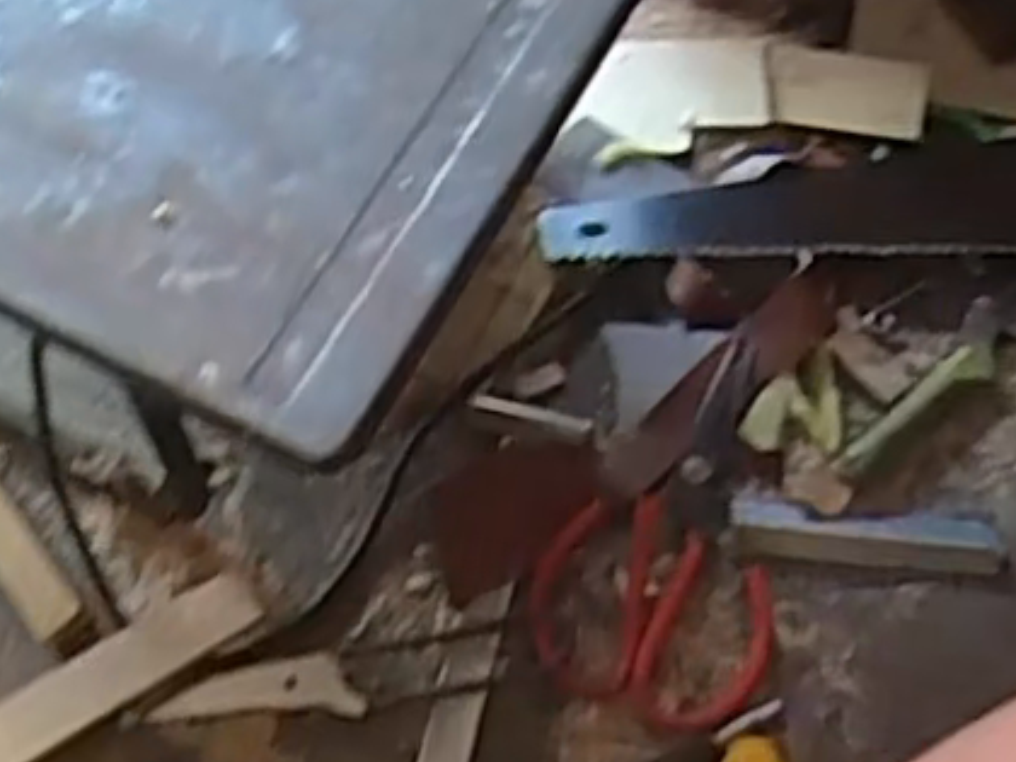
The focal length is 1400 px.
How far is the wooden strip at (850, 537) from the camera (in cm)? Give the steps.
Edges: (728, 523), (1007, 551)
True size ~ 12.2 cm
Size in pixels = sqrt((1007 - 728)**2 + (551 - 523)**2) = 280 px
Distance = focal length * true size / size in pixels = 1400 * 12.2 / 280 = 61.0 cm
